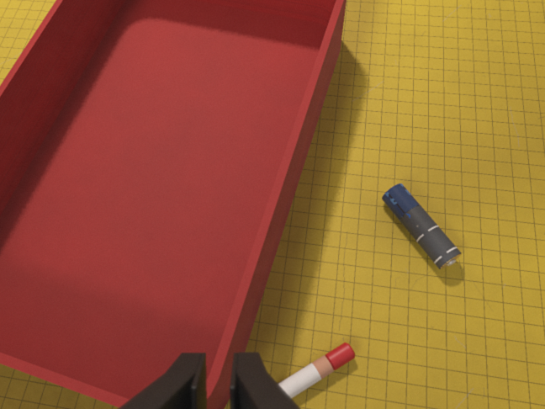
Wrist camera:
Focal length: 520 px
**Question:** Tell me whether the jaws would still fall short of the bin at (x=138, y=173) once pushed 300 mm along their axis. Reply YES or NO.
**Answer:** NO

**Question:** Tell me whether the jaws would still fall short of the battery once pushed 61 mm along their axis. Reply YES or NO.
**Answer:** YES

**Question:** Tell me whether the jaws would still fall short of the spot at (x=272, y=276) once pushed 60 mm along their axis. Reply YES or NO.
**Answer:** YES

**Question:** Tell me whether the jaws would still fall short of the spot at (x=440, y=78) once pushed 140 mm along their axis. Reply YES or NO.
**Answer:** YES

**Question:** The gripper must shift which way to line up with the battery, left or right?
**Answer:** right

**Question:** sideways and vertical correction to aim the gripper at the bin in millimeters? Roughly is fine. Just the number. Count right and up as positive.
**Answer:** (-62, +62)

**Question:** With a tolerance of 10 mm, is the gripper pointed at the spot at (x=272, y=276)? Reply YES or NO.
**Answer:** NO

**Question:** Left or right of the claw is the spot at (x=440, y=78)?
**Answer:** right

